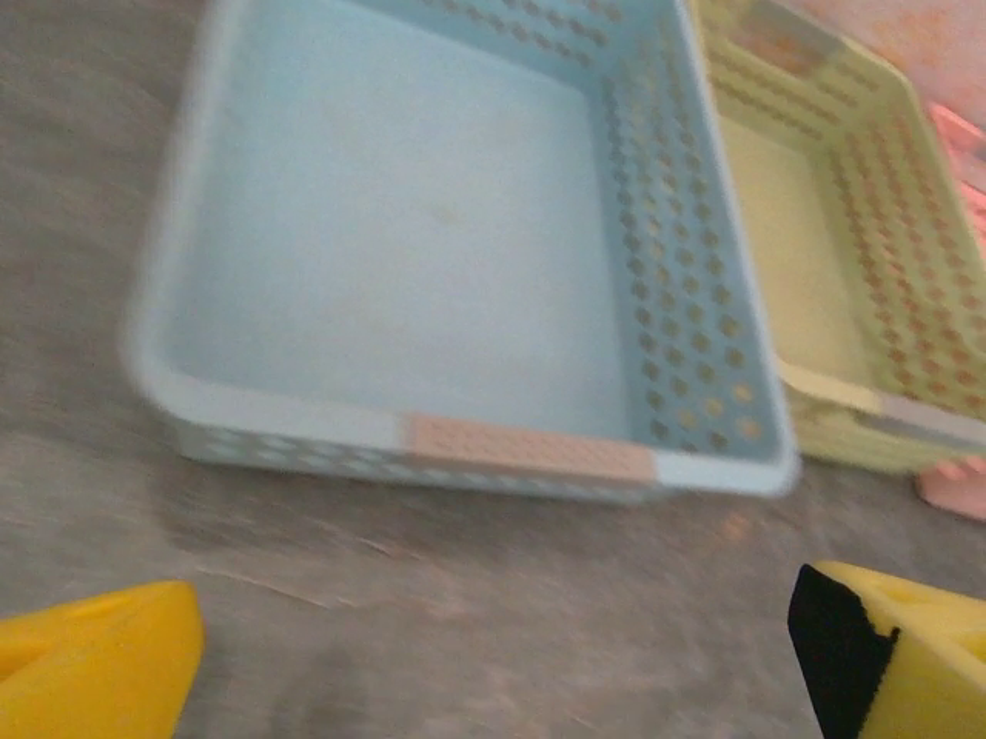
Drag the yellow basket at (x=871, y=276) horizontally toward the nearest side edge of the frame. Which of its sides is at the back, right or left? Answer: left
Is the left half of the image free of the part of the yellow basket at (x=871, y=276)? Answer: yes
